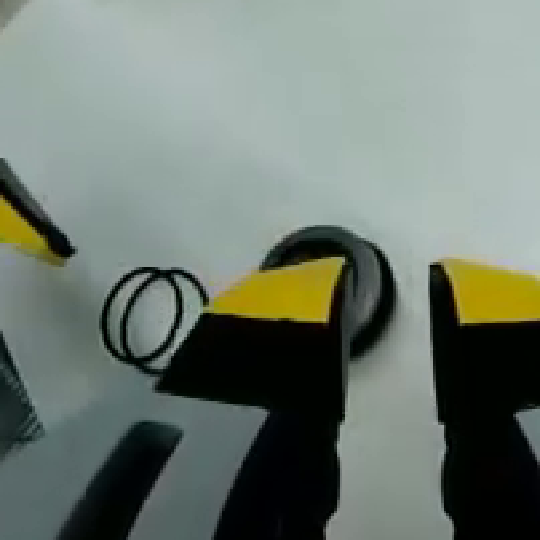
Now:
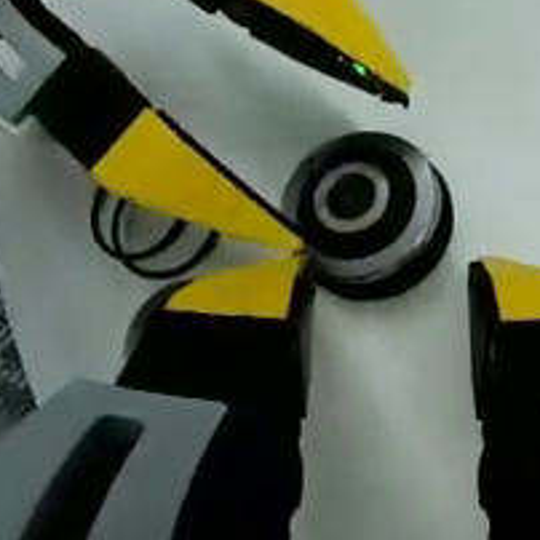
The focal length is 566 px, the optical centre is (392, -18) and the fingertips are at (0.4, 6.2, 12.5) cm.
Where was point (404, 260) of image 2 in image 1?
[356, 326]
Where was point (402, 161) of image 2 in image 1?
[346, 247]
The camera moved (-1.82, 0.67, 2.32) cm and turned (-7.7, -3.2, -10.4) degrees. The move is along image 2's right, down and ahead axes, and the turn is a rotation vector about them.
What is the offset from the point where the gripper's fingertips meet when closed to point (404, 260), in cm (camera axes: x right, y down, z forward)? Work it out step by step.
Same point in image 1: (356, 326)
Lens distortion: too large to triangulate
Estimated depth ~ 11.9 cm
Right of the camera ~ 0.3 cm
Down from the camera ~ 6.4 cm
From the fingertips = (right, down, depth) - fingertips = (0.3, 6.4, 11.9) - (0.4, 6.2, 12.5) = (-0.1, 0.2, -0.6) cm
Between the fingers? yes
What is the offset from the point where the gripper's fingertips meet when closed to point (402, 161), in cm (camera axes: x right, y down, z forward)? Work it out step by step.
Same point in image 1: (346, 247)
Lens distortion: too large to triangulate
Estimated depth ~ 13.4 cm
Right of the camera ~ 0.2 cm
Down from the camera ~ 4.4 cm
From the fingertips = (right, down, depth) - fingertips = (0.2, 4.4, 13.4) - (0.4, 6.2, 12.5) = (-0.2, -1.8, 0.9) cm
Between the fingers? maybe
